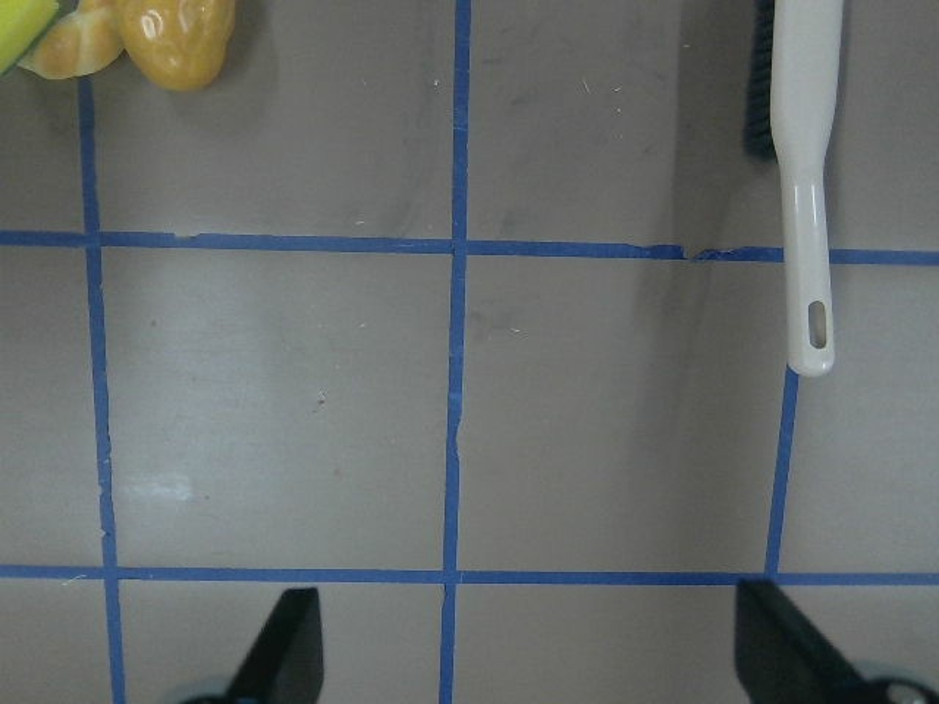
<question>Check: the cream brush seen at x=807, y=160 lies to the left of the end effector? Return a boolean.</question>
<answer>False</answer>
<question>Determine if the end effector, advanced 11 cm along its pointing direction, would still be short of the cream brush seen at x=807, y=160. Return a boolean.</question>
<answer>True</answer>
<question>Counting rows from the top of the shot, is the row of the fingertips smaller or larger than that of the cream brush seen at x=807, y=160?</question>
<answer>Larger</answer>
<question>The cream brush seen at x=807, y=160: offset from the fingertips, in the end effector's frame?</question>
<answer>Right by 18.4 cm, up by 14.6 cm, forward by 26.0 cm</answer>
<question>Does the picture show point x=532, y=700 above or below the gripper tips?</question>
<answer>Below</answer>
